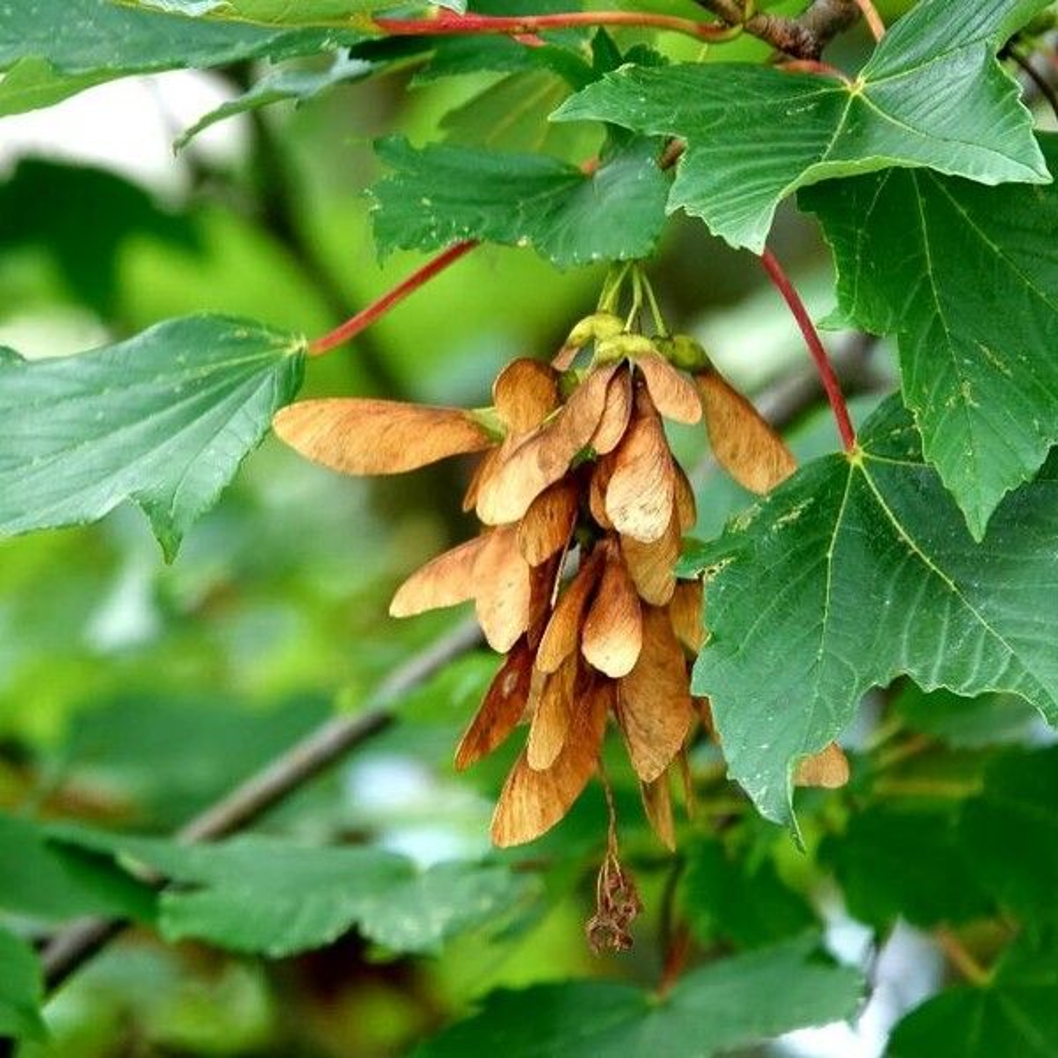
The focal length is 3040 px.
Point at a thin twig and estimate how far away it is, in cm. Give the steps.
Position in the image: (272, 787)
Endpoints: (46, 970), (473, 625)
Apparent size = √((473 − 46)² + (970 − 625)²) = 549 px
Actual size ≈ 11.8 cm
Depth = focal length × actual size ÷ apparent size = 3040 × 11.8 ÷ 549 = 65.3 cm
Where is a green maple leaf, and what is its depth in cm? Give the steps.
Position in the image: (667, 1018)
Endpoints: (417, 1053), (861, 983)
Apparent size = √((861 − 417)² + (1053 − 983)²) = 449 px
Actual size ≈ 7.9 cm
Depth = focal length × actual size ÷ apparent size = 3040 × 7.9 ÷ 449 = 53.5 cm
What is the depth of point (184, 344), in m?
0.48
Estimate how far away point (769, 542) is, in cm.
43.7
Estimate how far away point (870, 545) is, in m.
0.44
